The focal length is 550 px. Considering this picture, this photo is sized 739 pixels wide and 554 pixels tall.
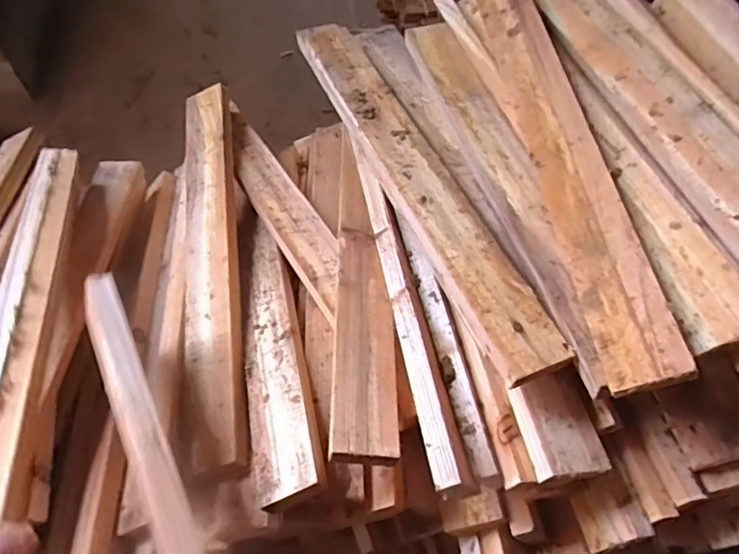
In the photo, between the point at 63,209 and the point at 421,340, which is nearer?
the point at 421,340

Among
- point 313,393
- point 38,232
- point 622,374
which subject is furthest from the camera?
point 38,232

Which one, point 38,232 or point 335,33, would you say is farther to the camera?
point 335,33

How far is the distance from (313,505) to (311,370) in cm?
11.9

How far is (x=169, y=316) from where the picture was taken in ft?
1.79

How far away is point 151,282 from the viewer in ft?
2.13

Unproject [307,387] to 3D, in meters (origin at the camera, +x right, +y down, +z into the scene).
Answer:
(-0.054, 0.096, 0.479)

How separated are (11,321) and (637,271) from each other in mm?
488

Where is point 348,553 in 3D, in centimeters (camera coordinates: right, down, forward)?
(-2.0, 26.2, 52.2)

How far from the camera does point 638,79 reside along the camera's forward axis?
48.9 cm

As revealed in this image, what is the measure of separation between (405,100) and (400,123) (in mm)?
71

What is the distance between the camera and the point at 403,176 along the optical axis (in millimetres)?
501

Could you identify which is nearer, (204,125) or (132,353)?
(132,353)

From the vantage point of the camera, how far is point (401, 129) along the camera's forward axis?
539 millimetres

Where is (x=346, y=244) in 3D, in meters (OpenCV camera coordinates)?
(-0.023, -0.033, 0.553)

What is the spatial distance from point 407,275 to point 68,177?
41.3cm

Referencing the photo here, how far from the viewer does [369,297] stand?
511 mm

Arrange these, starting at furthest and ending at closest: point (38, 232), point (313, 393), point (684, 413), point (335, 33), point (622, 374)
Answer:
point (335, 33) → point (38, 232) → point (313, 393) → point (684, 413) → point (622, 374)

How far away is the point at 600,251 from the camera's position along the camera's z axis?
40.5cm

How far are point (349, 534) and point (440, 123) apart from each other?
1.378ft

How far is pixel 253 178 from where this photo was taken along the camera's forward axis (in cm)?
64.0

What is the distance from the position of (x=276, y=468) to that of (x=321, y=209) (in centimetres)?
31.2

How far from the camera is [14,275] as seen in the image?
1.601 feet
